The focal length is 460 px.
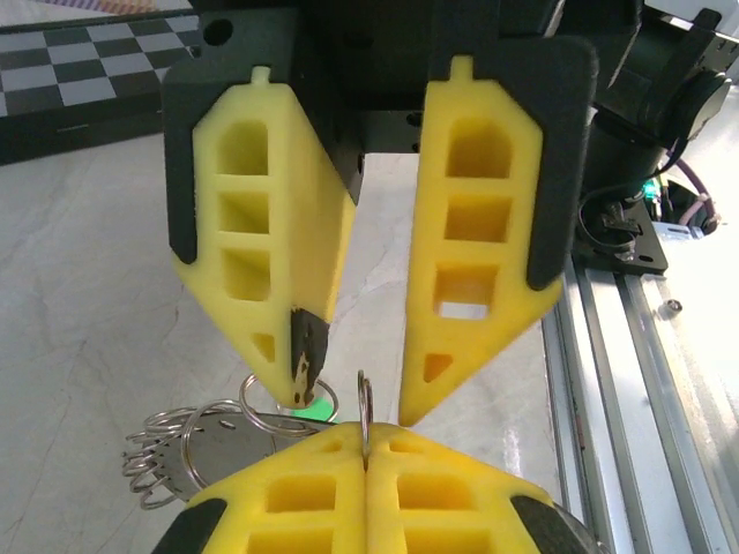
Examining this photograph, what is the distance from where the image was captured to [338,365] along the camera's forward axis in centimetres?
27.2

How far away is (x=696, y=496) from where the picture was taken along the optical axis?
0.773ft

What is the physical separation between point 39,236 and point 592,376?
388 mm

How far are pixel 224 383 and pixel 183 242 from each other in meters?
0.187

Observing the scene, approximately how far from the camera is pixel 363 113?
0.397 ft

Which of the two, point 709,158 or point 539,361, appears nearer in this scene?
point 539,361

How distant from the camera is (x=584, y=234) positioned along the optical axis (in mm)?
342

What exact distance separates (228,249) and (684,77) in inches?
12.79

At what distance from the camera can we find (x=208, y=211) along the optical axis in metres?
0.086

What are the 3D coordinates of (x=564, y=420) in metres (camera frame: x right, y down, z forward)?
(0.116, 0.082, 0.260)

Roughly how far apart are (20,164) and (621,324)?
0.486 metres

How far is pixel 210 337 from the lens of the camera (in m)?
0.278

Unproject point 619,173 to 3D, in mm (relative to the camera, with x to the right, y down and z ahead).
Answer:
(199, -82, 350)

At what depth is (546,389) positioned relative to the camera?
0.891ft

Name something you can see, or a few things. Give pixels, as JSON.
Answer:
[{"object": "thin keyring", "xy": [364, 404]}]

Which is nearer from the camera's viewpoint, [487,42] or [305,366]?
[487,42]

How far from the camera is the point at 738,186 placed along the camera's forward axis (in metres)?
0.441
